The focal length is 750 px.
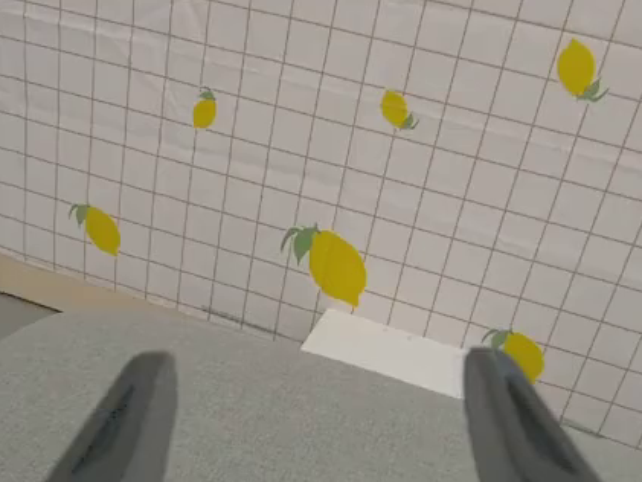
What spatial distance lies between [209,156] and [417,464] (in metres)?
0.668

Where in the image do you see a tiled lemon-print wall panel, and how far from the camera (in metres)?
[537,136], 0.867 metres

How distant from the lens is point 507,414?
0.104 metres

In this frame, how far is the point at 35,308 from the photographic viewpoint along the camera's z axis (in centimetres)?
113.5

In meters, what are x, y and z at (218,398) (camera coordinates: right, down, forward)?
(-0.057, 0.087, 0.409)

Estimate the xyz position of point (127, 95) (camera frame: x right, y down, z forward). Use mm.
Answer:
(-251, -188, 981)

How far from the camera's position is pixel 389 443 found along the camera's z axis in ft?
1.300

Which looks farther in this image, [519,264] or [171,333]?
[519,264]

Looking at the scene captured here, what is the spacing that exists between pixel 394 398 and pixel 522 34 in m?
0.532

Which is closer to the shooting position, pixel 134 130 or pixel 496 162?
pixel 496 162

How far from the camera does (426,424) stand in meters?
0.419

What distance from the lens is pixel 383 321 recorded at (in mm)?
992

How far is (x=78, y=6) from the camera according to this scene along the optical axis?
3.141ft

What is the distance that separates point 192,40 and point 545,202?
462 millimetres

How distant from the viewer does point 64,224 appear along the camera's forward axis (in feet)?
3.534

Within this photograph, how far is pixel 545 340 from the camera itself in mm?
941

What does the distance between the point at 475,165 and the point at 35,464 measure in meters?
0.666

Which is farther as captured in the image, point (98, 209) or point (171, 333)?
point (98, 209)
